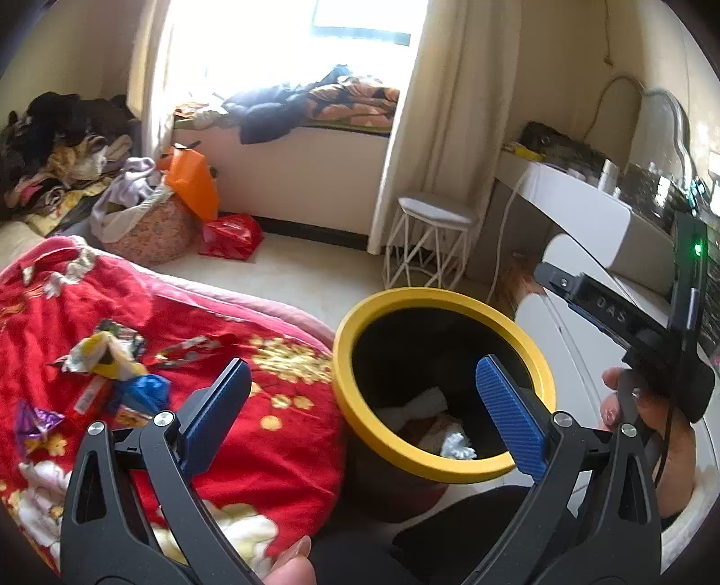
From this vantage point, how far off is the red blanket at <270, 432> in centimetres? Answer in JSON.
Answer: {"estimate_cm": 20.3}
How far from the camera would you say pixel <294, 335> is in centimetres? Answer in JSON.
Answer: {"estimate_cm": 32.3}
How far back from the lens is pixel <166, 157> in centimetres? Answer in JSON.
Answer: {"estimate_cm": 111.9}
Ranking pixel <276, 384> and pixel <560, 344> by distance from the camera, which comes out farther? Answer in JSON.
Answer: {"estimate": "pixel <560, 344>"}
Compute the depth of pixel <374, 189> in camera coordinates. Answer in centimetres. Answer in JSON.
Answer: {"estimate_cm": 136.1}
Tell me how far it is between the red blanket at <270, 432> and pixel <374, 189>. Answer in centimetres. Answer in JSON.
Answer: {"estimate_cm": 132.3}
